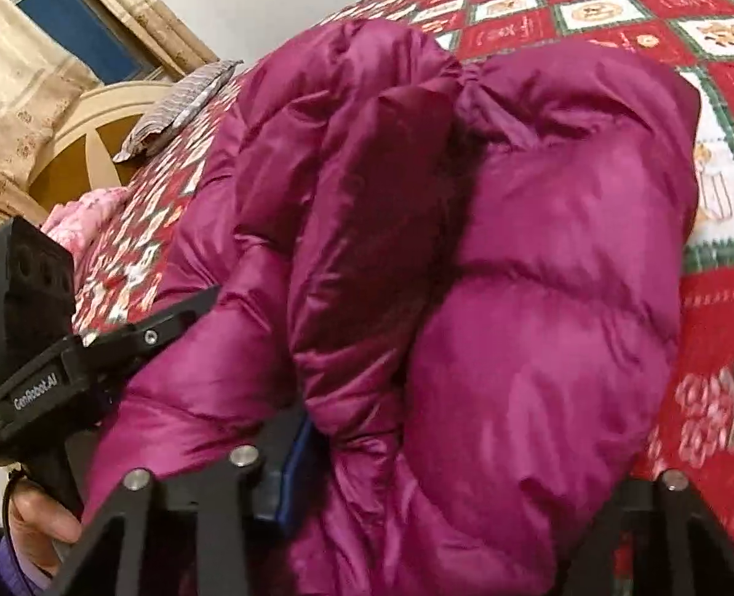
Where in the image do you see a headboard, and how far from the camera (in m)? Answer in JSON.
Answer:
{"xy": [99, 148], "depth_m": 1.213}

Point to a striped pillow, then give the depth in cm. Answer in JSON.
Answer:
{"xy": [179, 111], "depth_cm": 119.3}

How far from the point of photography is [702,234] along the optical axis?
9.7cm

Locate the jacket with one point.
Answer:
[536, 302]

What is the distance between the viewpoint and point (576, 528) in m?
0.057

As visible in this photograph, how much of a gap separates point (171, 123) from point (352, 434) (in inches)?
57.38

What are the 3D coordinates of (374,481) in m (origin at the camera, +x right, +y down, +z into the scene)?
(0.001, 0.051, 0.097)

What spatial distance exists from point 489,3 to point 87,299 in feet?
2.737

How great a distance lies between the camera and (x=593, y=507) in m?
0.057

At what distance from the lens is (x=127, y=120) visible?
1.302 metres

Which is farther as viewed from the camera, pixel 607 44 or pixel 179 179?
pixel 179 179

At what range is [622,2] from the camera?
0.677 feet

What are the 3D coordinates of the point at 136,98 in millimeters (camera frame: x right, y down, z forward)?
(-1095, -908, 1338)

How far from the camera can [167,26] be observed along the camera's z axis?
136.8 cm

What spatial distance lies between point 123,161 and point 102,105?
30.1 cm

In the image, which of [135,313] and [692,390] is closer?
[692,390]

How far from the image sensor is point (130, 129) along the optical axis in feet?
4.330

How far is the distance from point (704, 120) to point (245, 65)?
1800 mm

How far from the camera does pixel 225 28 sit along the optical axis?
5.737 ft

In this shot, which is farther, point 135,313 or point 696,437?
point 135,313
